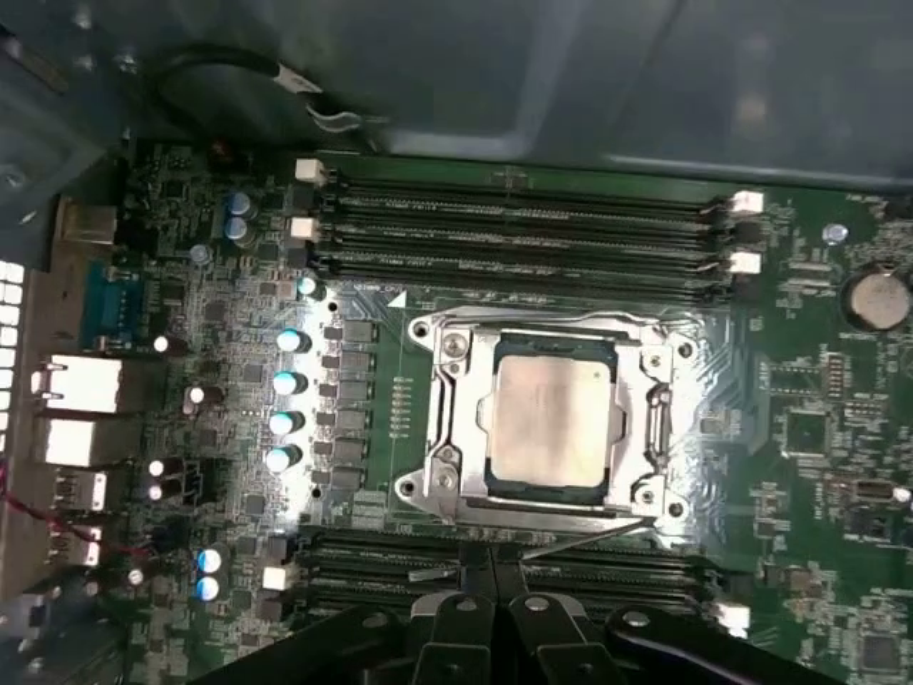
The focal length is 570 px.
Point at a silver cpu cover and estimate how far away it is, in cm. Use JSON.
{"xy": [549, 420], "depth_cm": 19.2}
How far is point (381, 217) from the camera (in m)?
0.200
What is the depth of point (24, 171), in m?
0.142
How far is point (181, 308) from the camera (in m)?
0.203
